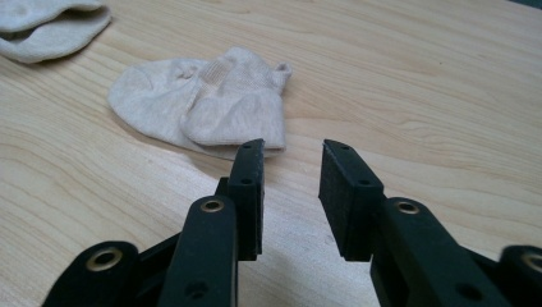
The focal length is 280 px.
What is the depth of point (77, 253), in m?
0.122
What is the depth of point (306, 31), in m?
0.258
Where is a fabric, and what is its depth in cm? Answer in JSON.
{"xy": [35, 41], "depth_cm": 19.1}
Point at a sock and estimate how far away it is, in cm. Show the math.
Position in the image: (202, 105)
Edges: (110, 92), (281, 107)
Size in the image = √((281 − 110)² + (107 − 92)²) = 172 px
Real size ≈ 11.1 cm
Distance = focal length × real size ÷ size in the image = 280 × 11.1 ÷ 172 = 18.1 cm
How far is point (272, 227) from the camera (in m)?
0.140
